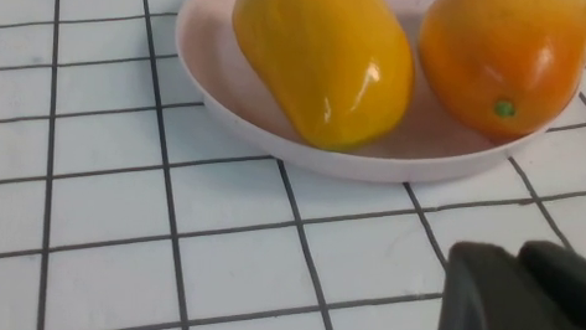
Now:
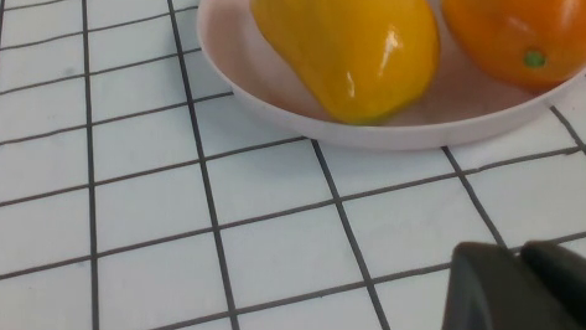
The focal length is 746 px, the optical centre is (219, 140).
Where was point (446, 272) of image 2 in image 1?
[398, 304]
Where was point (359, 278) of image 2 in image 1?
[314, 302]
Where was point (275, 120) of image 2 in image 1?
[245, 136]
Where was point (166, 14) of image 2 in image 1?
[141, 16]
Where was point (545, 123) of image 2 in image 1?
[503, 172]
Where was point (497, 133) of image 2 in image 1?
[458, 176]
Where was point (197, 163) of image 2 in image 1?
[161, 169]
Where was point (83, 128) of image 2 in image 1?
[46, 119]
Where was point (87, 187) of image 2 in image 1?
[44, 180]
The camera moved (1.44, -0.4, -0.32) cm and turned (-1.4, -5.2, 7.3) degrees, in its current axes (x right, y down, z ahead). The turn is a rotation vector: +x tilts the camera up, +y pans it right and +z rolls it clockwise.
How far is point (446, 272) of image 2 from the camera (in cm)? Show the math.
Match in image 1: (398, 304)
Lens distortion: small
Corrected for the turn = (398, 304) rotated by (1.4, 5.2, -7.3) degrees = (489, 260)
Parallax in x = 489 - 446 = 43 px
Pixels from centre = 489 - 219 = 270 px
Depth = (focal length * move right - pixels from centre * move ahead) / parallax = (746 * 1.44 - 270 * (-0.32)) / 43 = (1074.24 - (-86.4)) / 43 = 1160.64 / 43 = 27.0 cm
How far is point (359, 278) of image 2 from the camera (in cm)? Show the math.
Match in image 1: (314, 302)
Lens distortion: small
Corrected for the turn = (314, 302) rotated by (1.4, 5.2, -7.3) degrees = (402, 268)
Parallax in x = 402 - 359 = 43 px
Pixels from centre = 402 - 219 = 183 px
Depth = (focal length * move right - pixels from centre * move ahead) / parallax = (746 * 1.44 - 183 * (-0.32)) / 43 = (1074.24 - (-58.56)) / 43 = 1132.8 / 43 = 26.3 cm
